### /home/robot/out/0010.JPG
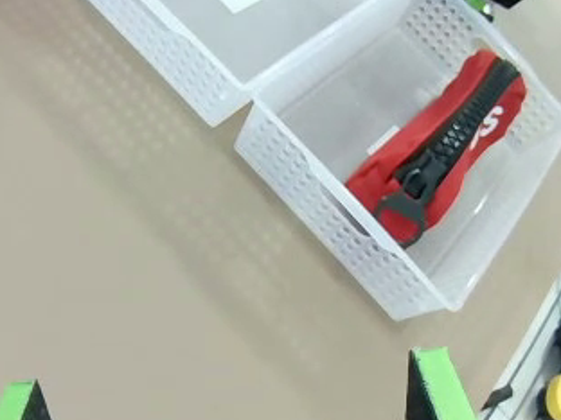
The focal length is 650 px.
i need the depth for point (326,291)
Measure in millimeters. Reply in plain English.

From the viewpoint of this photo, point (326,291) is 501 millimetres away.

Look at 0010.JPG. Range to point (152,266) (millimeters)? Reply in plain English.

Point (152,266) lies at roughly 451 millimetres from the camera.

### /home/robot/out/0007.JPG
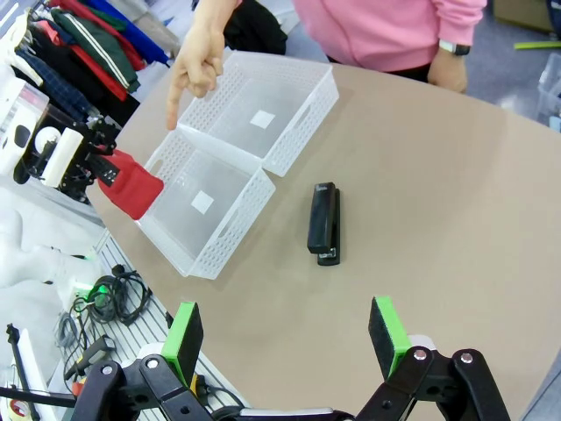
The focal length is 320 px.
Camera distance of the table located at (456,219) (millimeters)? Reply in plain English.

The z-distance from the camera to the table located at (456,219) is 389 millimetres.

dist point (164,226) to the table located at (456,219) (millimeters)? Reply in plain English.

Measured in 3D, the distance from point (164,226) to the table located at (456,219) is 551 millimetres.

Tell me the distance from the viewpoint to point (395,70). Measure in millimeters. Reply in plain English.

From the viewpoint of this photo, point (395,70) is 595 millimetres away.

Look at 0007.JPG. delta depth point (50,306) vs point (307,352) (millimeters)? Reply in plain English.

Relative to point (307,352), point (50,306) is further back by 1103 millimetres.

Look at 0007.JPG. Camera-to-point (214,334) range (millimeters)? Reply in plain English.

Point (214,334) appears at a camera distance of 491 millimetres.

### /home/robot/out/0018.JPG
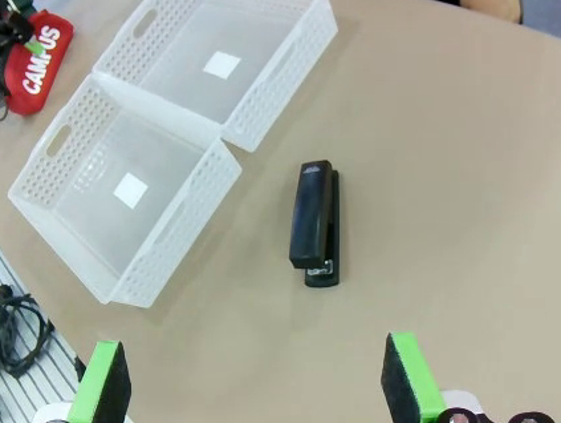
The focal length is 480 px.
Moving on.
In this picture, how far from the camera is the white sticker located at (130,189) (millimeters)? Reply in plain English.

The white sticker located at (130,189) has a depth from the camera of 607 millimetres.

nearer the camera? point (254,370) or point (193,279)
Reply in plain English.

Comparing point (254,370) with point (193,279), the nearer to the camera is point (254,370).

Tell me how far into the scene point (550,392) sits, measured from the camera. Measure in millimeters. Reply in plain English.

The scene depth at point (550,392) is 334 millimetres.

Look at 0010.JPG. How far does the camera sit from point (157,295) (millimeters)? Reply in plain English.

Along the camera's viewing axis, point (157,295) is 444 millimetres out.

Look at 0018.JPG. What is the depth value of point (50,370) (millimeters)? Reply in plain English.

The range from the camera to point (50,370) is 726 millimetres.

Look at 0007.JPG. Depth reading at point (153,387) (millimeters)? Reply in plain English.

The z-distance from the camera to point (153,387) is 81 millimetres.

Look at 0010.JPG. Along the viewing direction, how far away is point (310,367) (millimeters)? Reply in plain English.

The camera's distance to point (310,367) comes out to 471 millimetres.

